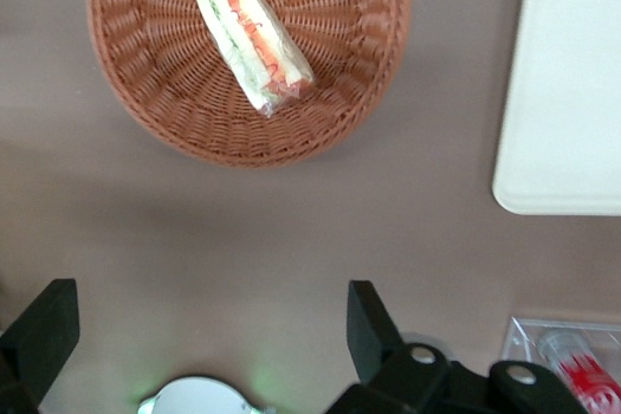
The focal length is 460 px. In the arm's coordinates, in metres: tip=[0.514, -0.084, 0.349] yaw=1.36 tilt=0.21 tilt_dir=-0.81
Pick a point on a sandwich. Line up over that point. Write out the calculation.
Sandwich: at (254, 38)
Where the gripper would land: (265, 116)
Gap right in the picture ~ -0.012 m
Gap up in the picture ~ 0.056 m
Picture right, in the arm's axes = (cos(yaw), sin(yaw)) = (cos(1.36), sin(1.36)) = (0.209, 0.978)
Picture up, in the arm's axes = (-sin(yaw), cos(yaw)) = (-0.978, 0.209)
Move = gap right * picture right + gap up * picture up = -0.012 * (0.209, 0.978) + 0.056 * (-0.978, 0.209) = (-0.057, 0.000) m
Goal = tip + move = (0.514, -0.084) + (-0.057, 0.000) = (0.457, -0.084) m
Distance to move = sqrt((-0.057)**2 + 0.000**2) = 0.057 m
Already lined up (within 0.02 m)? 0.057 >= 0.02, so no
